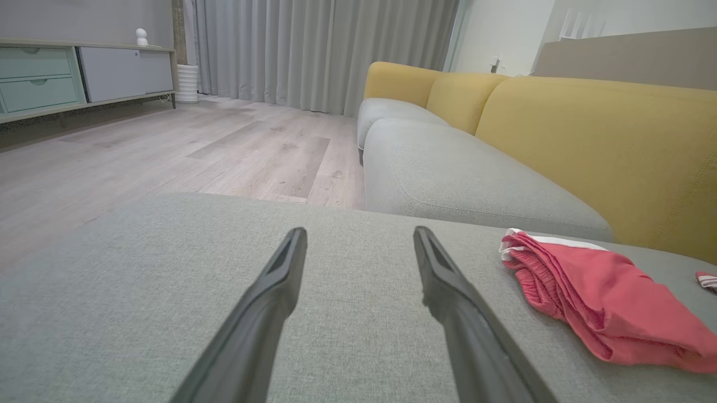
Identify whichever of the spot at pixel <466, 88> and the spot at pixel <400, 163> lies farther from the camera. spot at pixel <466, 88>
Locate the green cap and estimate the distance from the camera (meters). not in the image
